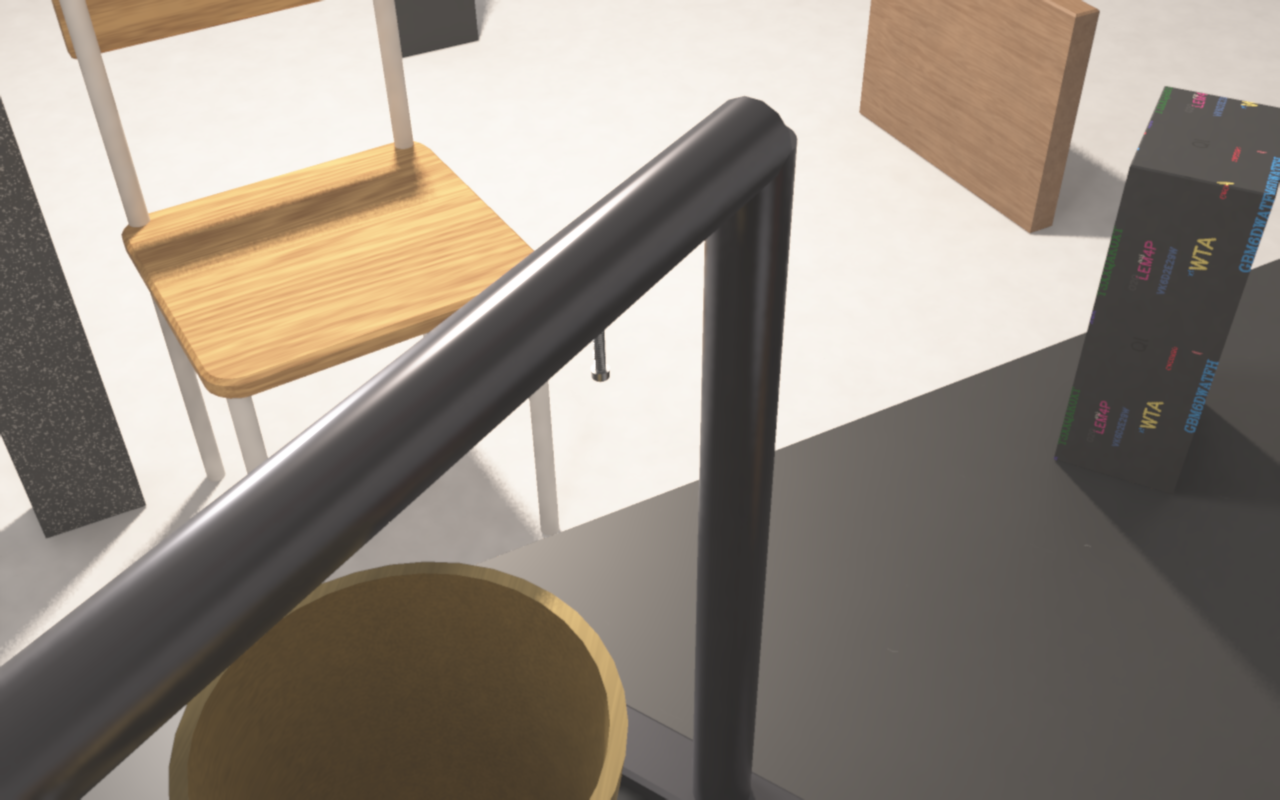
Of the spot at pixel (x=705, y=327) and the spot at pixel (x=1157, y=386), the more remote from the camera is the spot at pixel (x=1157, y=386).
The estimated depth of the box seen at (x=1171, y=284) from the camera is 2 ft.
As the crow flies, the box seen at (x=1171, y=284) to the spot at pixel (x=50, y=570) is 6 ft.
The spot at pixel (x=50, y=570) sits 6 ft from the camera.
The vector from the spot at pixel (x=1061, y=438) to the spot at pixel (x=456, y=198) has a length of 4 ft.
